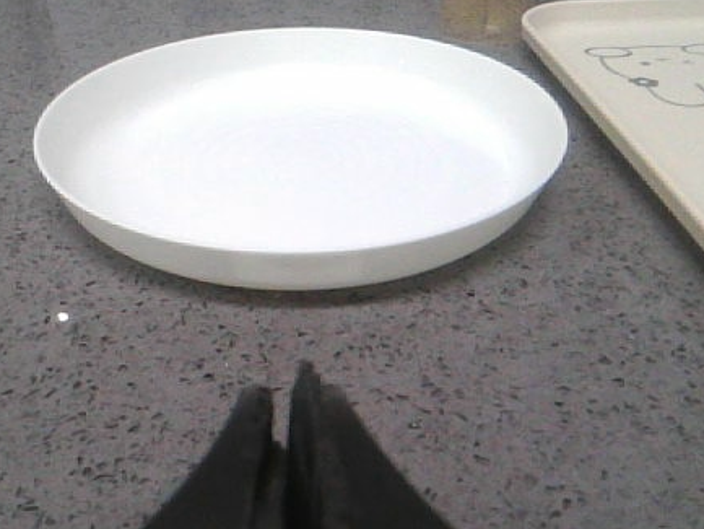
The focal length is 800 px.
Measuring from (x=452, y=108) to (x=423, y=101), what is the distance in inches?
0.58

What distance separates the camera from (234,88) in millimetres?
353

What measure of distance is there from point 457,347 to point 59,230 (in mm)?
136

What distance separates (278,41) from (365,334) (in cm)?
19.9

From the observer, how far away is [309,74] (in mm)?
364

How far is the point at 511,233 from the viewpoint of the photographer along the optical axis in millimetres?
261

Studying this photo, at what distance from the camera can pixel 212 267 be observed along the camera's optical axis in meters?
0.220

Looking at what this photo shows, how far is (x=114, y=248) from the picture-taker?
23.9 centimetres

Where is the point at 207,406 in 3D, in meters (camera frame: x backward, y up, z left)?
(-0.190, -0.034, 0.035)

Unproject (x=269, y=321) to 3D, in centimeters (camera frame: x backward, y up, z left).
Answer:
(-21.9, -1.6, 2.3)

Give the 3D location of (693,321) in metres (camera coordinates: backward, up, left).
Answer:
(-0.223, -0.015, -0.091)

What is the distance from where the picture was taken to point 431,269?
242 millimetres

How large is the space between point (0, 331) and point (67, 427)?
0.149ft

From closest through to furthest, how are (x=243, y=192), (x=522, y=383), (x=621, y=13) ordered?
1. (x=522, y=383)
2. (x=243, y=192)
3. (x=621, y=13)

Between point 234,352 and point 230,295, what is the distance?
0.026 m

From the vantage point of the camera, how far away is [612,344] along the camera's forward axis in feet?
0.704

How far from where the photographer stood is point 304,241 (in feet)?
0.825

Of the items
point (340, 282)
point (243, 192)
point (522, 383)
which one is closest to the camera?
point (522, 383)

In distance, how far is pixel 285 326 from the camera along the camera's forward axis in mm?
217

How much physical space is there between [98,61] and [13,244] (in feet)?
0.580

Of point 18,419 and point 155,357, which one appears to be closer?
point 18,419

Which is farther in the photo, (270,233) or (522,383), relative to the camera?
(270,233)

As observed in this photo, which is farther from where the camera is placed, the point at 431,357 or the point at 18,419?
the point at 431,357
